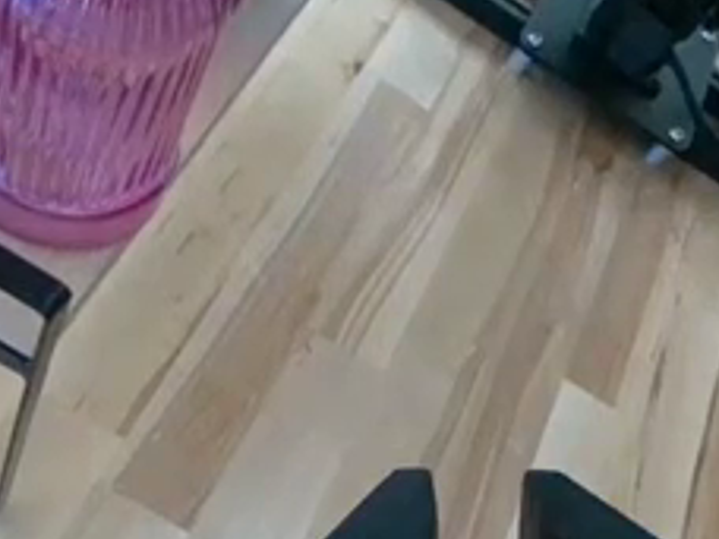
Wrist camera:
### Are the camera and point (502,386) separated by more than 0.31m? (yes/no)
yes

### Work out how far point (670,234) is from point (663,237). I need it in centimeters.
Just about 0.7cm.

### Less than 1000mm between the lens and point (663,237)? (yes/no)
yes

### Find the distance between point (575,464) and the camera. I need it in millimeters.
Approximately 517mm.

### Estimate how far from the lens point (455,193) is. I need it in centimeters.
Approximately 57.8cm.

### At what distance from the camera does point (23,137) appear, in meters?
0.271m, roughly.

